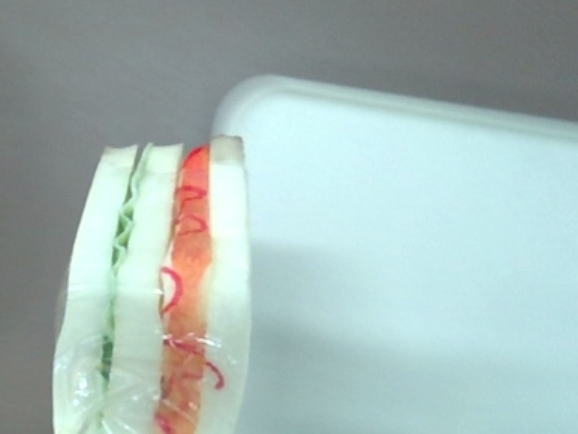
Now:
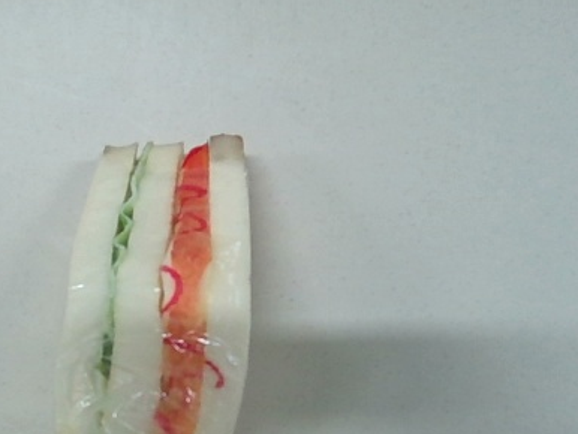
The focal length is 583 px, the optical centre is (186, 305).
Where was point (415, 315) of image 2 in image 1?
out of view
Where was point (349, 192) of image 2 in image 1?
out of view
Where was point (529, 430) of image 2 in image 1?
out of view
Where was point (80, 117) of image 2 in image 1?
[453, 235]
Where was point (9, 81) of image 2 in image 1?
[418, 207]
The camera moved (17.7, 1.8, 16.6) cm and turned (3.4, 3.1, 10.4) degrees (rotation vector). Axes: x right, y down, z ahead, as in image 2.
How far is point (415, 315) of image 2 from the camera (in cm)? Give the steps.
Match in image 1: out of view, so can't triangulate
Depth by eye ≈ 21.1 cm
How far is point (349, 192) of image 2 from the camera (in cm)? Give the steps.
Match in image 1: out of view, so can't triangulate
Depth by eye ≈ 20.7 cm
